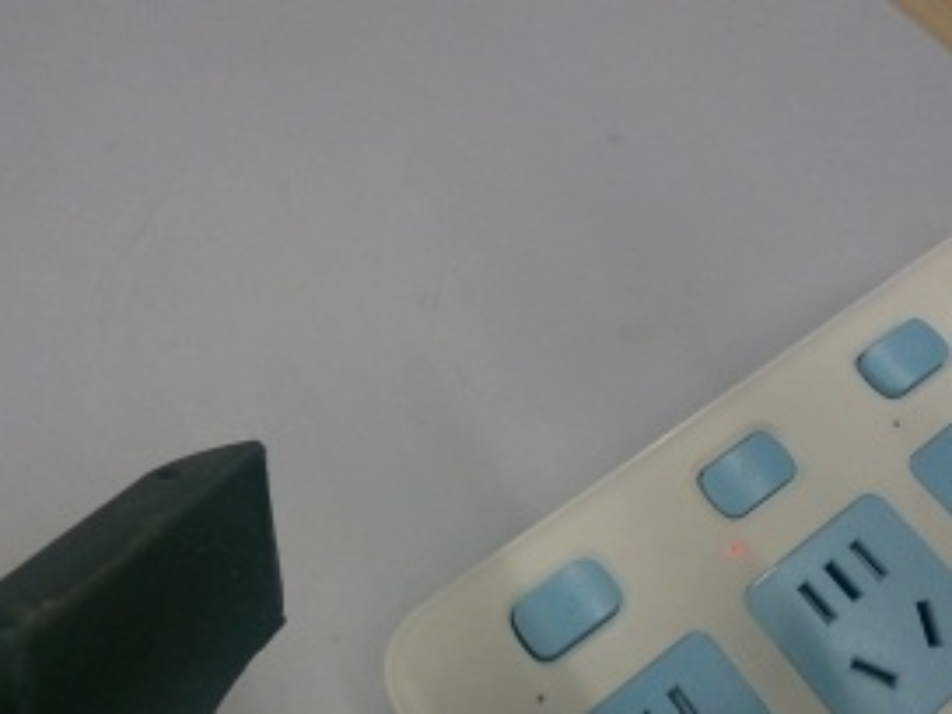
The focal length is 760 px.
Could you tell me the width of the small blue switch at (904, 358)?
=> ~1.1 centimeters
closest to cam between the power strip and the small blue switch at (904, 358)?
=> the power strip
